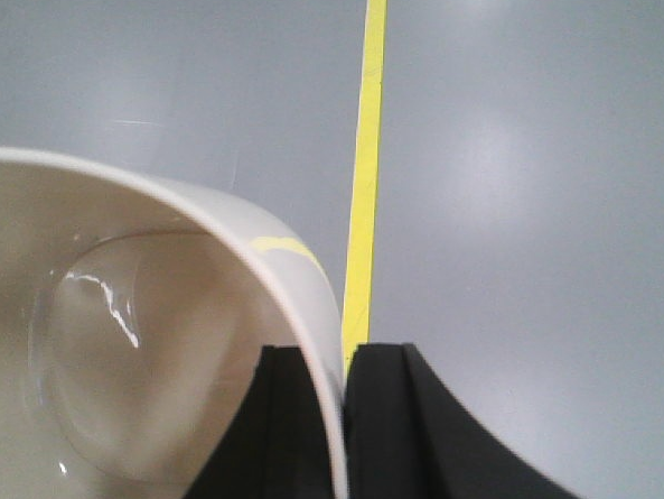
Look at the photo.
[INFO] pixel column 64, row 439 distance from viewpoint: 0.178 m
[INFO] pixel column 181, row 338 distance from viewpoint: 0.179 m
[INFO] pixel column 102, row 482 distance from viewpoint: 0.175 m
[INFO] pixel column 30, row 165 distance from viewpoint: 0.116 m
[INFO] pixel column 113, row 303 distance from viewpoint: 0.176 m
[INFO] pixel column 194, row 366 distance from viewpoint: 0.178 m
